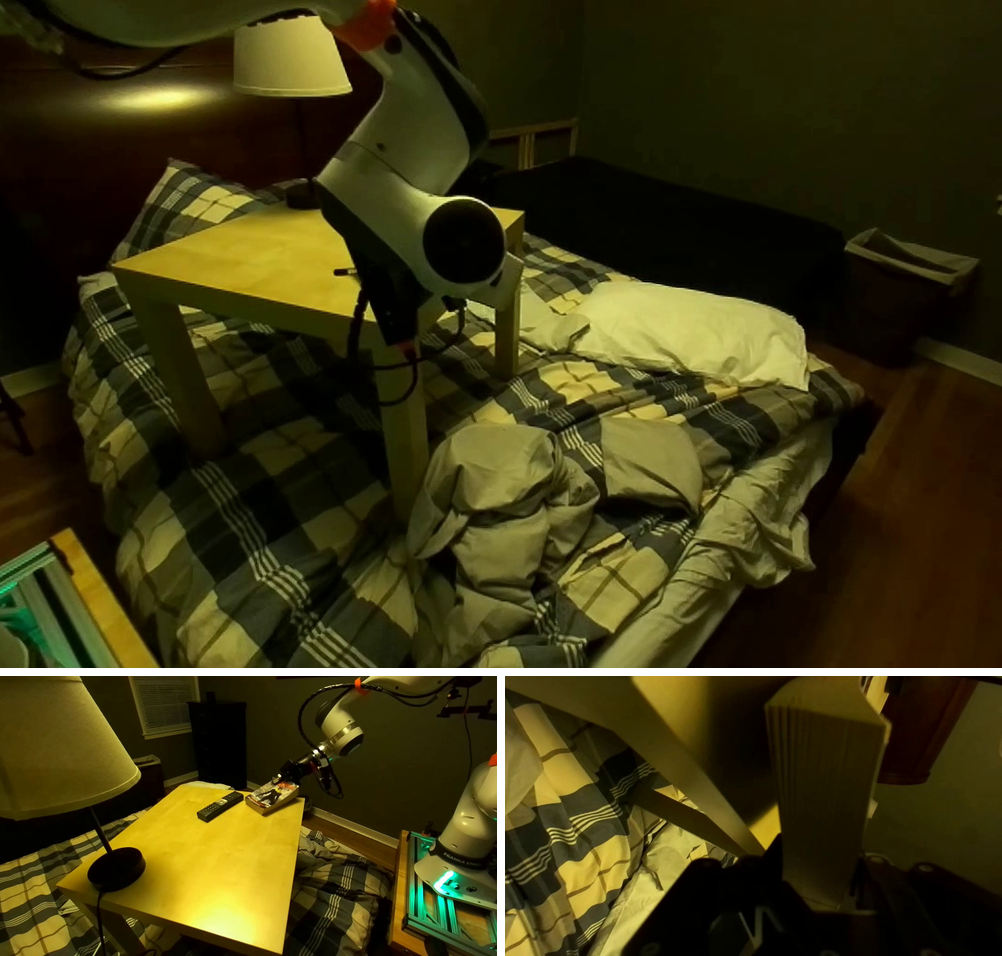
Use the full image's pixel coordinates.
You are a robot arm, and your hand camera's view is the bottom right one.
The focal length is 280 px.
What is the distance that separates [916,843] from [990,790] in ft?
2.731

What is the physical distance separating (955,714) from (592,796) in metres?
2.294

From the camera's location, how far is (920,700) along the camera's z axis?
1.940m

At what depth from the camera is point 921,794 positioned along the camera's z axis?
8.584ft

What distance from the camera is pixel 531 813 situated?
0.436 metres

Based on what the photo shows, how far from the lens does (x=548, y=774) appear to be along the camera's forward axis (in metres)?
0.448

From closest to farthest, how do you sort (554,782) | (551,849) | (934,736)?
(554,782) → (551,849) → (934,736)

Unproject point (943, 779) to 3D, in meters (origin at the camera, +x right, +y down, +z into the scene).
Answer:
(1.606, -0.321, 2.436)

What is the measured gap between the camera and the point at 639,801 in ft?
2.196

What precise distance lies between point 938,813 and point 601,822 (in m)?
2.876

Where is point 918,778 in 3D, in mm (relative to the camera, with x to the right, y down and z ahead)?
(1325, -316, 2321)

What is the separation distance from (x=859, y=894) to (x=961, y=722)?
103.49 inches

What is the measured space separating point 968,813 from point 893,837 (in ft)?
2.371

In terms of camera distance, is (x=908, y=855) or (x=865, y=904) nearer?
(x=865, y=904)

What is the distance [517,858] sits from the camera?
434 mm

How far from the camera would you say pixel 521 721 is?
0.389 m

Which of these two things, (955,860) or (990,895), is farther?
(955,860)

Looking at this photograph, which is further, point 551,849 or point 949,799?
point 949,799

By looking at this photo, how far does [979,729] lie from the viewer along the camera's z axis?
211.8 cm

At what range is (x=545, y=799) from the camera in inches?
18.14

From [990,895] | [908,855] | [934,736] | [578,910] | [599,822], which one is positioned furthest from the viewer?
[908,855]

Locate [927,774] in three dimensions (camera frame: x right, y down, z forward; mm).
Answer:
(1393, -342, 2303)

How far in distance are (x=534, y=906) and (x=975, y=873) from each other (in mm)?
3432
